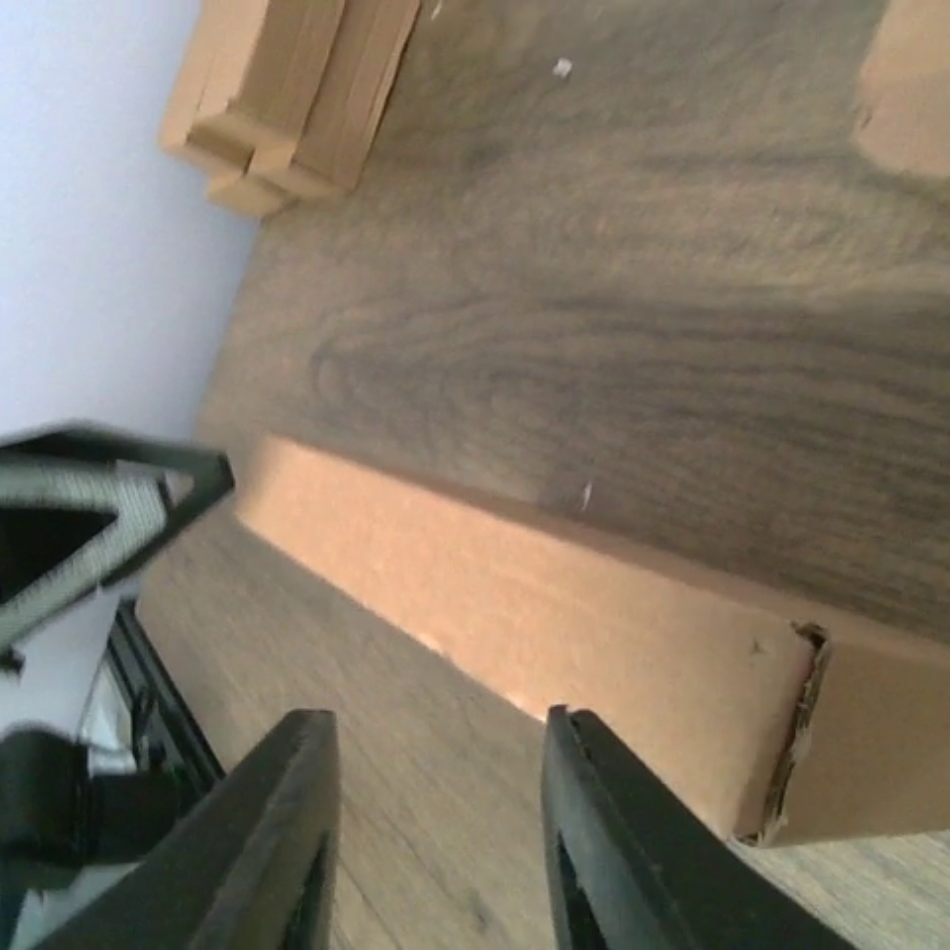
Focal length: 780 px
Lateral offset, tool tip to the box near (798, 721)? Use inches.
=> 1.9 to the right
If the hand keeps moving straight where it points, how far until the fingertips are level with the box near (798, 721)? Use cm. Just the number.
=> 0.7
